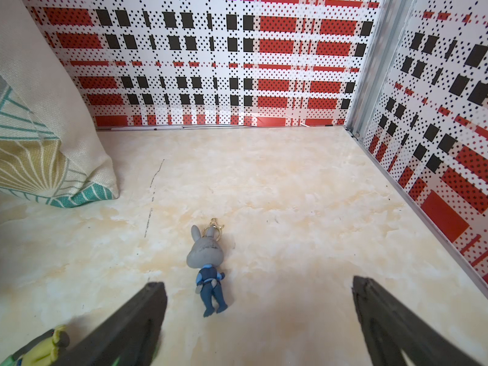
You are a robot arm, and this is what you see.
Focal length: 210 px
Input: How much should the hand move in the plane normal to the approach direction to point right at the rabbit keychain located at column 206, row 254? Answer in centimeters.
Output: left: 5.1 cm / down: 6.1 cm
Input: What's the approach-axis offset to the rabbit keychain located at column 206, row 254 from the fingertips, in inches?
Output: 3.3 in
